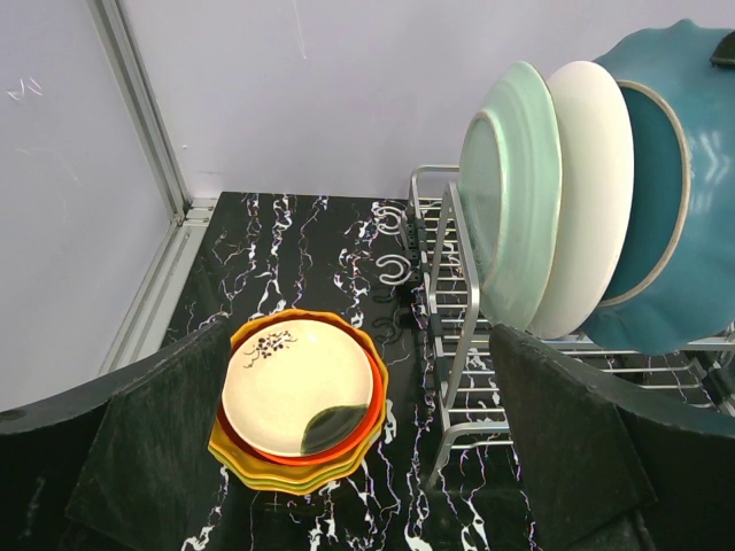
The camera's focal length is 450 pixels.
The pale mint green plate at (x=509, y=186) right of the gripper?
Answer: yes
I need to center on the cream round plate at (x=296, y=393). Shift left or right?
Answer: left
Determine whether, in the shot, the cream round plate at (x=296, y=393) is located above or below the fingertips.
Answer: below
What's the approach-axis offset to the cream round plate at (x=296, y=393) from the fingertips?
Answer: 12.8 cm
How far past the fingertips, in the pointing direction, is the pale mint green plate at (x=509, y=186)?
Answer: 14.7 cm
